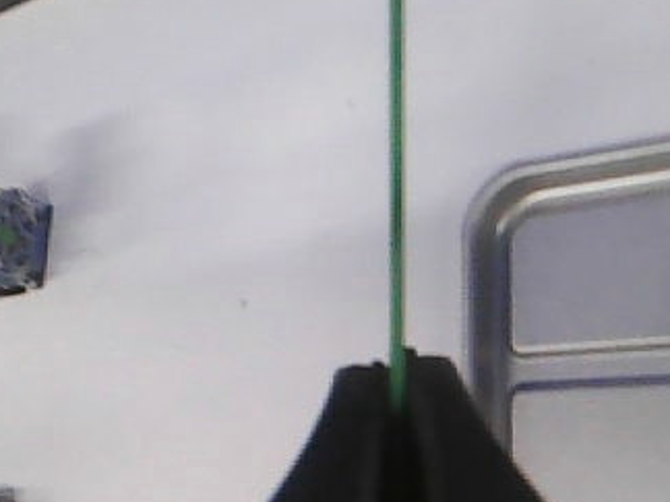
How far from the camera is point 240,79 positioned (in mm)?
339

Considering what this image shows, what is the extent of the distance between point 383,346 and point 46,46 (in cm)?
21.4

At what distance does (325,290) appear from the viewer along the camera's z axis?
0.294 metres

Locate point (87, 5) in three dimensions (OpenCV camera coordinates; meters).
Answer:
(-0.098, -0.098, 0.402)

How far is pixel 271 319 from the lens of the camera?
30.3 cm

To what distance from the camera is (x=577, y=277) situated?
24.5 centimetres

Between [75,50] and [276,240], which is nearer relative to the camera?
[276,240]

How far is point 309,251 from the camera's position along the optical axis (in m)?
0.302

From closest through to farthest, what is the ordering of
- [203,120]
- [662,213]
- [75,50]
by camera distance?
[662,213]
[203,120]
[75,50]

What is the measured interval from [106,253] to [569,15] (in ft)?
0.581

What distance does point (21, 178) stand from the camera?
39.5cm

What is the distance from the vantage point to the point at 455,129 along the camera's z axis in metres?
0.281

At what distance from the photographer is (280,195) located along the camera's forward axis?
0.314 meters

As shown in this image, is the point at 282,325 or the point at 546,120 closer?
the point at 546,120

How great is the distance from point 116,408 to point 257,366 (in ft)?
0.187

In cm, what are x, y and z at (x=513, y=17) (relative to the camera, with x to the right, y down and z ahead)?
(5.0, -6.5, 27.9)

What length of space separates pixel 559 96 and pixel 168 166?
0.143 meters

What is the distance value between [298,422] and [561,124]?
10.9 centimetres

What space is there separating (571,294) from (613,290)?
0.035 feet

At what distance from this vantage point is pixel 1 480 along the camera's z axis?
354 millimetres

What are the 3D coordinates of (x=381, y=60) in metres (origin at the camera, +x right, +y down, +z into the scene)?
(0.014, -0.057, 0.304)

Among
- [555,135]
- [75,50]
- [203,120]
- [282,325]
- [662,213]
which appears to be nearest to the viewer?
[662,213]

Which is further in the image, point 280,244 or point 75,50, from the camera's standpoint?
point 75,50
